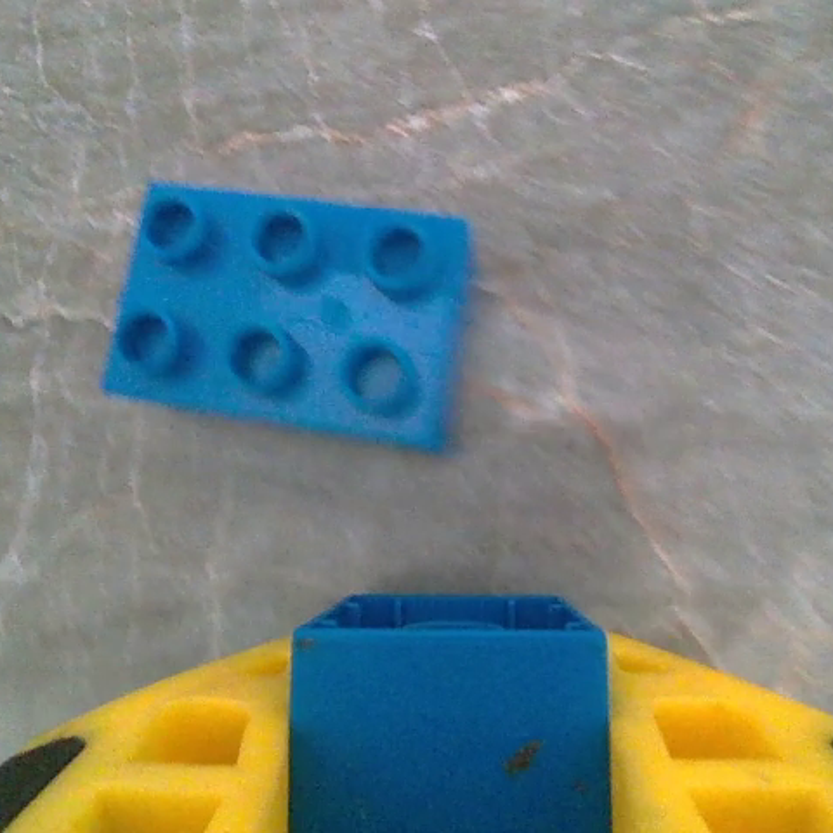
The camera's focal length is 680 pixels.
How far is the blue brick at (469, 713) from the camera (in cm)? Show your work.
Real span ≈ 3.1 cm
Edges: (290, 713), (609, 713)
Span in the image = 609 - 290 = 319 px
Depth = focal length · real span / span in the image = 680 · 3.1 / 319 = 6.6 cm
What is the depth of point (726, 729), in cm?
6.8
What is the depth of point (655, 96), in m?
0.111
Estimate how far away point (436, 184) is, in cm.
11.3
